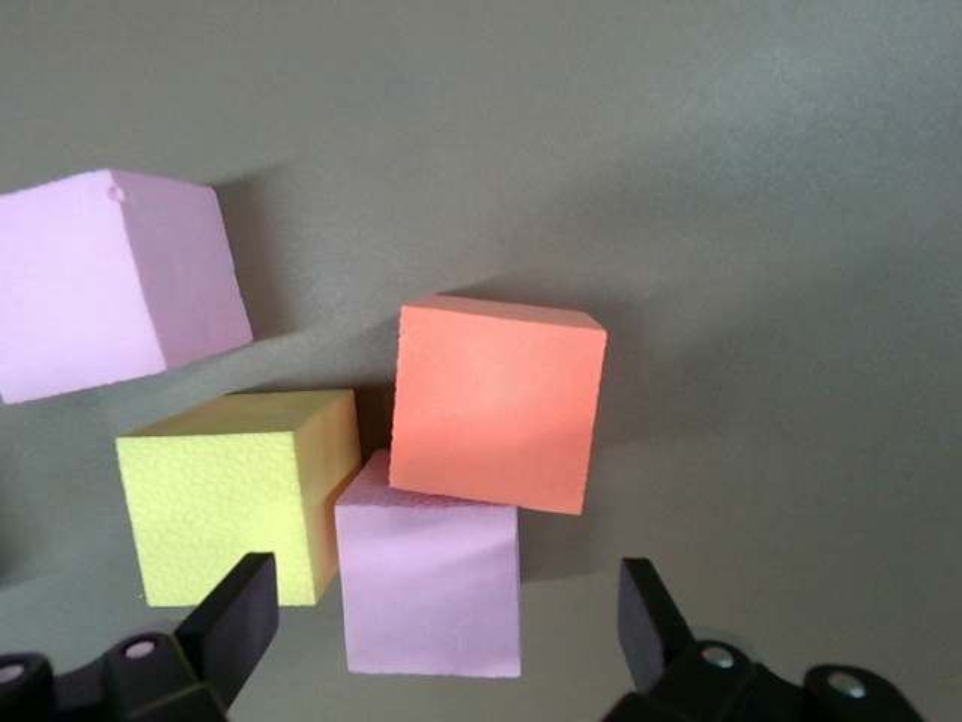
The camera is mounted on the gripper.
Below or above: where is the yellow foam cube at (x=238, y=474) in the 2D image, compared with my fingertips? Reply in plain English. In the 2D image, the yellow foam cube at (x=238, y=474) is above the fingertips.
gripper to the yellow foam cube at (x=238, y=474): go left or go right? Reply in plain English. To bring the tool in line with the yellow foam cube at (x=238, y=474), nudge it left.
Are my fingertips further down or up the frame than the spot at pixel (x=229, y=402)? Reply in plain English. The fingertips are further down in the frame.
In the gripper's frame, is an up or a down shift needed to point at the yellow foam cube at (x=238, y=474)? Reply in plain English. For pointing at the yellow foam cube at (x=238, y=474), the required vertical shift in the tool frame is up.
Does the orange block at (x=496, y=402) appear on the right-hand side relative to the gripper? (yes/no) Yes.
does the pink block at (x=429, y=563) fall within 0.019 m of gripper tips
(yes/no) No.
